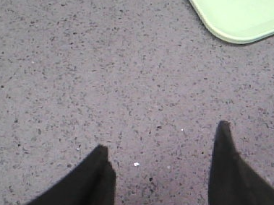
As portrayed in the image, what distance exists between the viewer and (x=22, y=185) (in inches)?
10.23

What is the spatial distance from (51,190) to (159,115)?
20.0cm

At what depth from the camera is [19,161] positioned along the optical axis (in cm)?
26.8

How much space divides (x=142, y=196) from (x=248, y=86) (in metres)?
0.130

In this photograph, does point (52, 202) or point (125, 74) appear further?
point (125, 74)

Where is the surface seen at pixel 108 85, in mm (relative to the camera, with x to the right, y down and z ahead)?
(-23, -14, 297)

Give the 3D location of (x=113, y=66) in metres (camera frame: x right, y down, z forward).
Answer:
(-0.020, -0.031, 0.305)

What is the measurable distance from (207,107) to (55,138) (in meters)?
0.122

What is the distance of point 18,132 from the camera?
278 millimetres

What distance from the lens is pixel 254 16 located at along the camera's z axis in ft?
1.086

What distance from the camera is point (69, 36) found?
31.8 centimetres

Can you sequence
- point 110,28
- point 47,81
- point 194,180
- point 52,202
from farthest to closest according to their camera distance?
point 110,28
point 47,81
point 194,180
point 52,202

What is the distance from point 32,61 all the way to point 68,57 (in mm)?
29

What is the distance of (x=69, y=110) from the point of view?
0.939ft

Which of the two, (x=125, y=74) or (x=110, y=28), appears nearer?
(x=125, y=74)

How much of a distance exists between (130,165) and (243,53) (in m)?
0.145

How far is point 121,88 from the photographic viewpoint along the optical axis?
0.972 feet

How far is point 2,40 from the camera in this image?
0.314m

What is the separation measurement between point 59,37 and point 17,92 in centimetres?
6.2

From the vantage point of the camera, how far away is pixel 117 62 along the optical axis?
0.307m

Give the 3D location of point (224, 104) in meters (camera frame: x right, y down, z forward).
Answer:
(0.073, 0.002, 0.291)

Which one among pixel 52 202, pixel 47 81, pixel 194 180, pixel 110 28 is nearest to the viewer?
pixel 52 202
